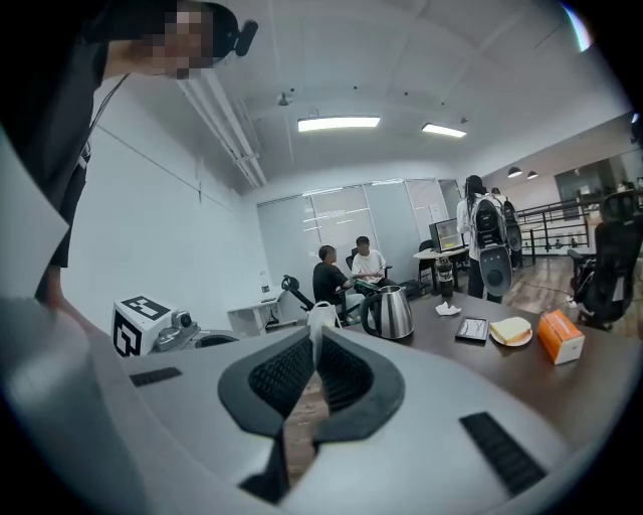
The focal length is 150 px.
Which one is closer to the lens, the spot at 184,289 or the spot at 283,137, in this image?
the spot at 184,289
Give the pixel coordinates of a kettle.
391,314
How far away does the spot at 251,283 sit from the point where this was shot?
~2.43 metres
